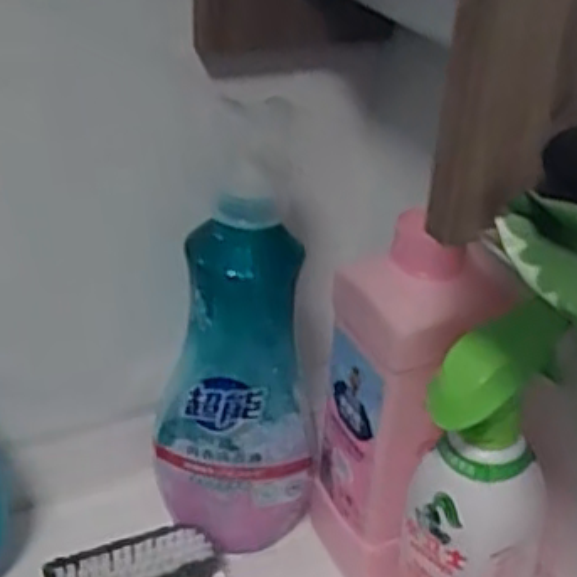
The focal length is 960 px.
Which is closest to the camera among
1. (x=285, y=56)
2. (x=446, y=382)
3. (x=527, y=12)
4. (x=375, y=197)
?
(x=527, y=12)

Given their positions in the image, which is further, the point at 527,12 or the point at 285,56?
the point at 285,56

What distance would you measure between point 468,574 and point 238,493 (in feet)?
0.540

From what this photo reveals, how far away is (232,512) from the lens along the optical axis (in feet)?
1.970

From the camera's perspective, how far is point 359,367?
1.776ft

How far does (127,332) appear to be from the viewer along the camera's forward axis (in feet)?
3.288

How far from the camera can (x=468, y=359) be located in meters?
0.429

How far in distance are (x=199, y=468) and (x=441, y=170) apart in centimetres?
30.5

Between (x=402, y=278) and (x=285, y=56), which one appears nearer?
(x=402, y=278)

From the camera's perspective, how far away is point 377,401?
0.526 meters

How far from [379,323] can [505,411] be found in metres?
0.100

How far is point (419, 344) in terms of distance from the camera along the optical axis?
1.655 ft

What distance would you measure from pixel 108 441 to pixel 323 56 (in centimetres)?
29.7

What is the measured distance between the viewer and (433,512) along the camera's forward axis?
1.584 ft

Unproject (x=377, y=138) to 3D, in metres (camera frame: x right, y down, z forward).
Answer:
(0.058, -0.097, 0.631)

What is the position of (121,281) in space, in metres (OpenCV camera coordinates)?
(-0.160, -0.006, 0.947)

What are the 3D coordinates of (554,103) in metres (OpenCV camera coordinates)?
(0.097, -0.067, 0.351)

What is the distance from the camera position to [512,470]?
463 mm

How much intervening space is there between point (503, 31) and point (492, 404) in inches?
6.81

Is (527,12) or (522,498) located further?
(522,498)

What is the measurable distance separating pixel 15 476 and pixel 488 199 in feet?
1.310

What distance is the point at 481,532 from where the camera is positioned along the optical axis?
1.544 ft

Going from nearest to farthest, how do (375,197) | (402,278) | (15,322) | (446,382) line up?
(446,382) → (402,278) → (375,197) → (15,322)
